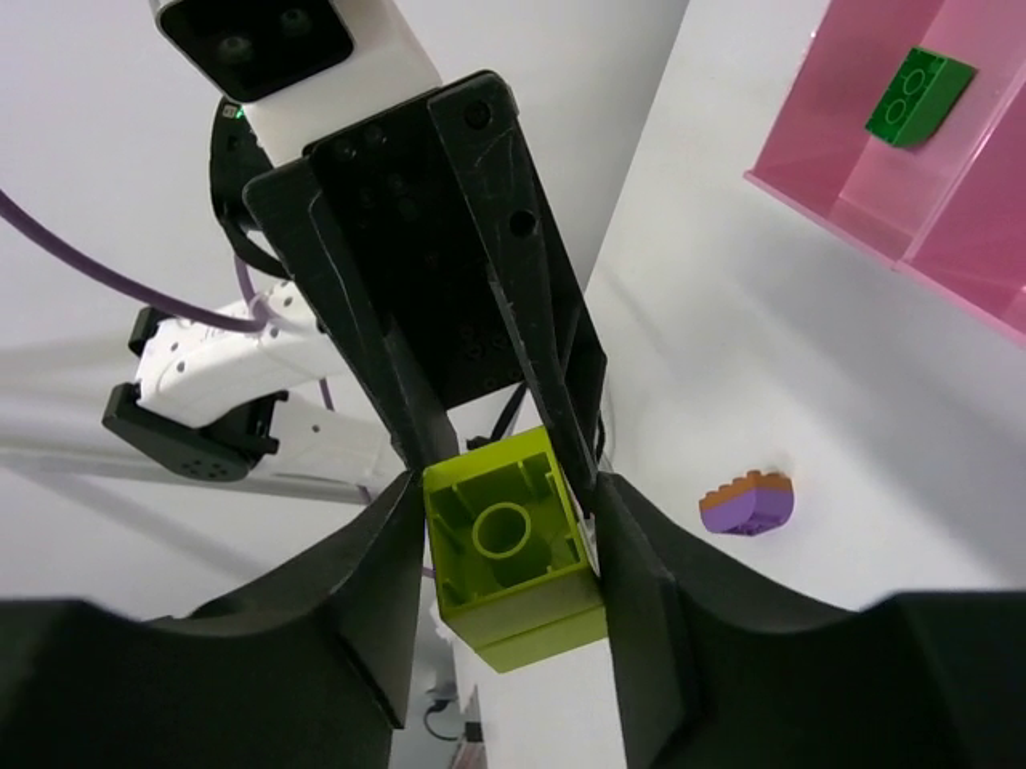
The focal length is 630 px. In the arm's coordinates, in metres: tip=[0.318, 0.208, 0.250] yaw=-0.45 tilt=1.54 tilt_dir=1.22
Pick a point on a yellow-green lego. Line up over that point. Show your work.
Yellow-green lego: at (515, 577)
Where the gripper would land: (512, 483)
Gap right in the picture ≈ 0.005 m
Gap up in the picture ≈ -0.024 m
Picture right, in the arm's axes = (cos(yaw), sin(yaw)) = (cos(-0.45), sin(-0.45)) = (0.900, -0.435)
Picture up, in the arm's axes = (-sin(yaw), cos(yaw)) = (0.435, 0.900)
Move = gap right · picture right + gap up · picture up = 0.005 · (0.900, -0.435) + (-0.024) · (0.435, 0.900) = (-0.006, -0.024) m
Goal = tip + move = (0.318, 0.208) + (-0.006, -0.024) = (0.312, 0.184) m
Distance to move = √((-0.006)² + (-0.024)²) = 0.025 m
Already lined up (within 0.02 m)? 0.025 ≥ 0.02, so no
